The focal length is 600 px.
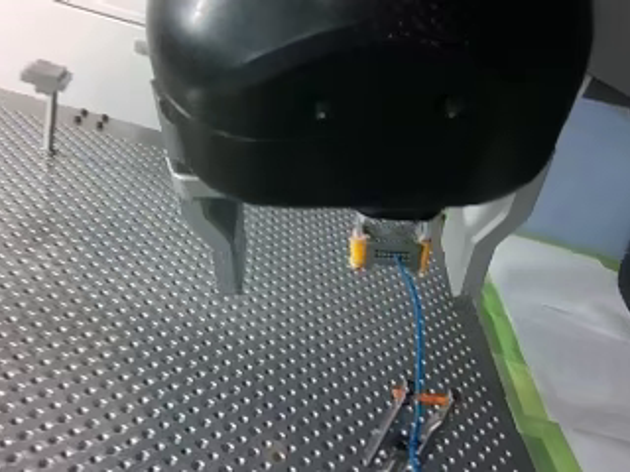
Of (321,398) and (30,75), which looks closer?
(321,398)

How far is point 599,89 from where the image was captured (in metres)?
1.40

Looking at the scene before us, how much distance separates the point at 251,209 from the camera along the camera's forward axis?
0.78 meters

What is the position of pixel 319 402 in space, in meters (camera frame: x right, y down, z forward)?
(0.004, 0.145, 0.518)

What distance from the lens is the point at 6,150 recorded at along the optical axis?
71.9 cm

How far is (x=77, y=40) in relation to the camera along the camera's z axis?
1261mm

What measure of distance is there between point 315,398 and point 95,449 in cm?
18.8

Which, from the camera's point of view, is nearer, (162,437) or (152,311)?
(162,437)

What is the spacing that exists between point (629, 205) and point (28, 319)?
1.07 m

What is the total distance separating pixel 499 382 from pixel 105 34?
1068mm

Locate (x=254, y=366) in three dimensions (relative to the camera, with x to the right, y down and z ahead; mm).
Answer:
(-54, 117, 530)

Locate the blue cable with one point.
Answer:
(420, 335)

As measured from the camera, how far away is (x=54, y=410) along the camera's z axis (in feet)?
1.41

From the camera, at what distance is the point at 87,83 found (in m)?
1.30

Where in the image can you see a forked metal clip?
(414, 421)

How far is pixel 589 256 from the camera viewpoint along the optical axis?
101.1 cm

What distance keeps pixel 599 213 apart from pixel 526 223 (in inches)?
6.28

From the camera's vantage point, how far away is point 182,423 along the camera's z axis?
452 millimetres

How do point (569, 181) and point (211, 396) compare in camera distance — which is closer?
point (211, 396)

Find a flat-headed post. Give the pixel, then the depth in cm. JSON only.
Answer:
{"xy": [50, 91], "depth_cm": 65.9}
